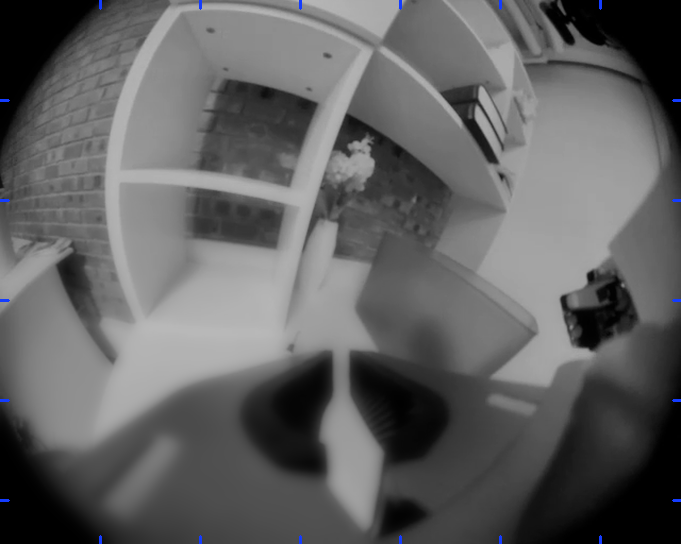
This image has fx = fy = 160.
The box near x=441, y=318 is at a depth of twenty-two centimetres.
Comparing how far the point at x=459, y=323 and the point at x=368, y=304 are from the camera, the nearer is the point at x=459, y=323.
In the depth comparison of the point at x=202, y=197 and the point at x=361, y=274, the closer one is the point at x=202, y=197.
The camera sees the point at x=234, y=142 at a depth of thirty-one centimetres.
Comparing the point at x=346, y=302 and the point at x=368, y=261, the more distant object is the point at x=368, y=261.
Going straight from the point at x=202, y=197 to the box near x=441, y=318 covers sixty-three centimetres.
